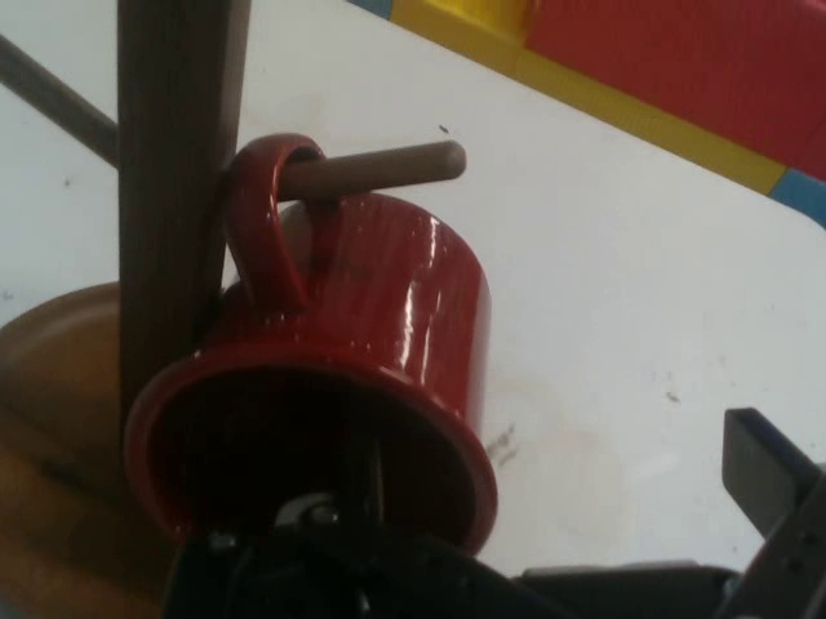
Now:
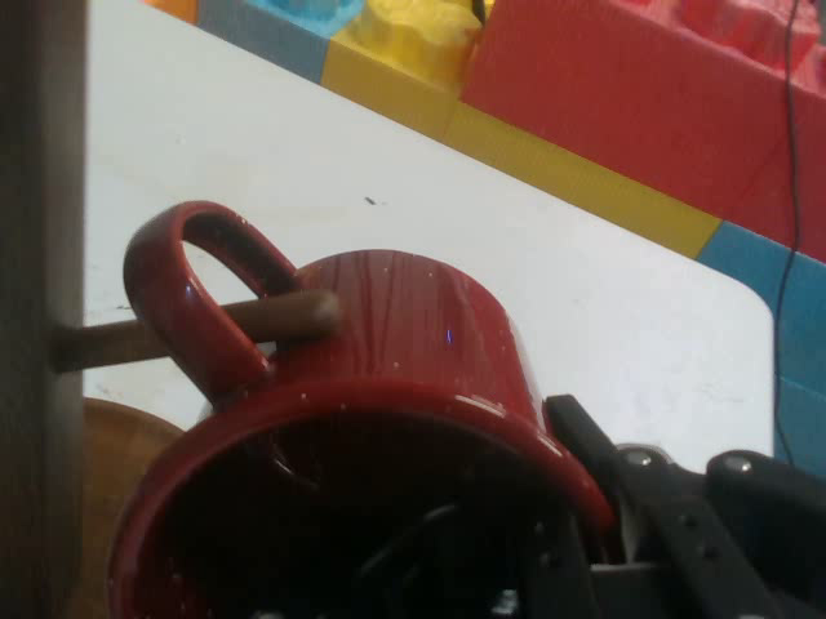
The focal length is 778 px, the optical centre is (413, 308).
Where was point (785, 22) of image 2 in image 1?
out of view
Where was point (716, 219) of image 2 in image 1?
[781, 166]
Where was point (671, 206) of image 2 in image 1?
[734, 153]
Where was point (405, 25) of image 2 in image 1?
out of view
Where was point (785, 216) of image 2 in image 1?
out of view
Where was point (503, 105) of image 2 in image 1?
[568, 51]
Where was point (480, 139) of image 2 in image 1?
[543, 87]
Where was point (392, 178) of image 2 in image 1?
[463, 110]
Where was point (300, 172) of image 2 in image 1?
[376, 102]
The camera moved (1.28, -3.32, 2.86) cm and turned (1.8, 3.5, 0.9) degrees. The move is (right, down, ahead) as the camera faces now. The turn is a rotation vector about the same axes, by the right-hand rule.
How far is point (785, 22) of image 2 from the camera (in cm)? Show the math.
Same point in image 1: out of view, so can't triangulate
Depth by eye ≈ 69.1 cm
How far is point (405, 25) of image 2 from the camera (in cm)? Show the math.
Same point in image 1: out of view, so can't triangulate
Depth by eye ≈ 80.4 cm
